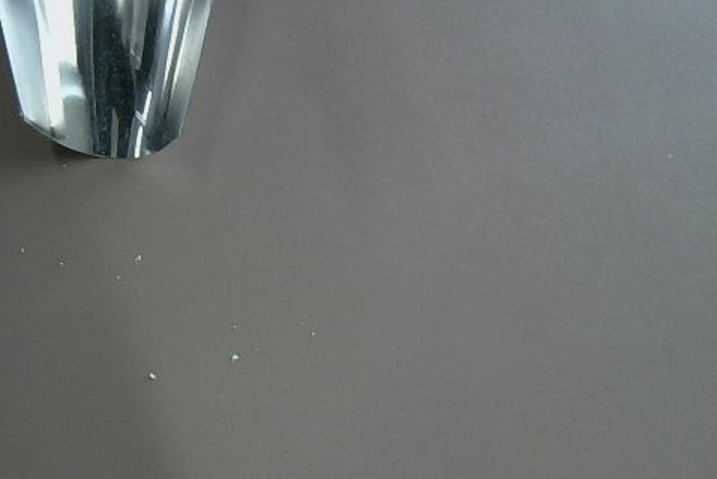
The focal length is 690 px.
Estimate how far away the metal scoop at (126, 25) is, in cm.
28.4
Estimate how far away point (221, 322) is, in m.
0.325
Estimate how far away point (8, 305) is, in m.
0.323
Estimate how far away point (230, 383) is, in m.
0.327
